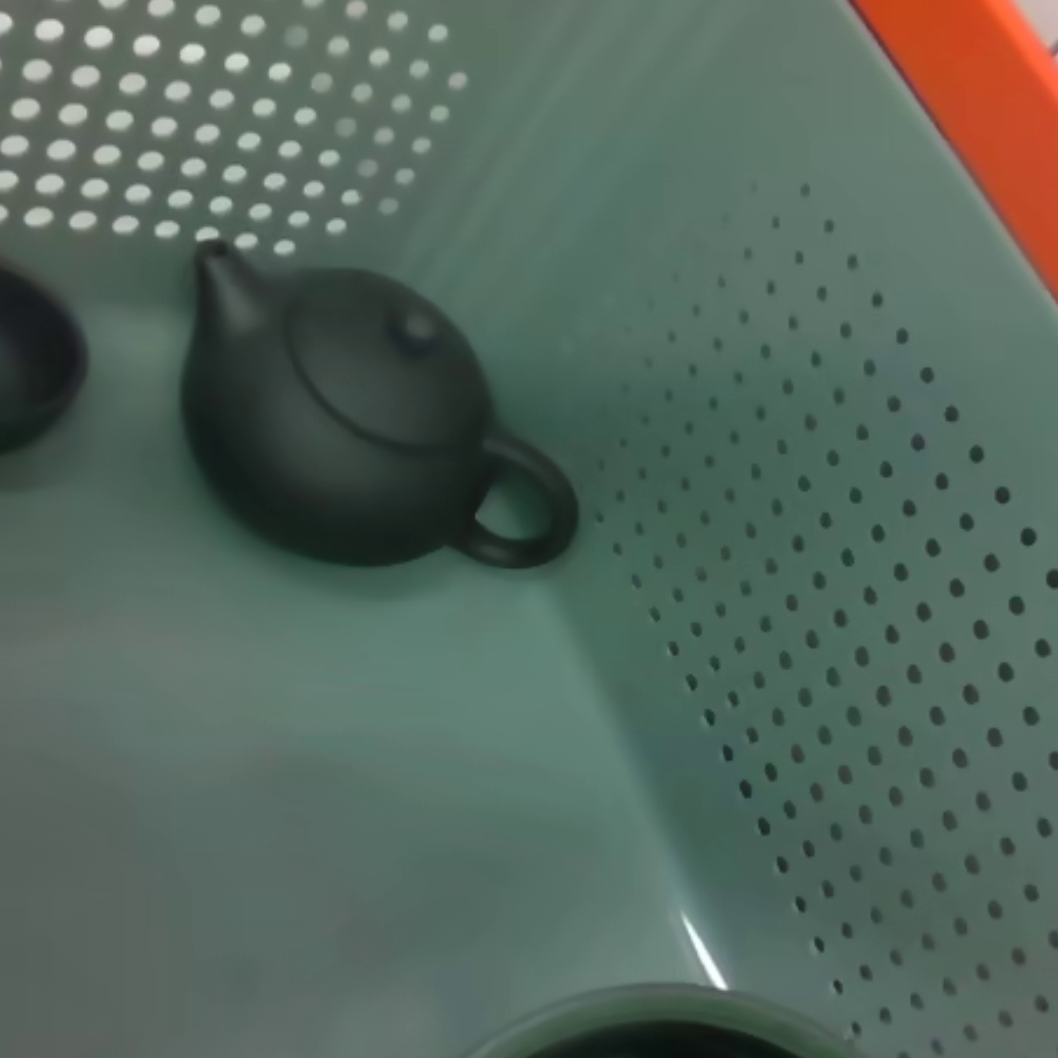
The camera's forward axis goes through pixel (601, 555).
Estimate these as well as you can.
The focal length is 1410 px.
[request] Locate the dark teapot in 3D relative to the camera. Output x, y, z in centimeters, where the axes are x right, y down, z forward.
[reply] (-6.0, -3.1, 32.8)
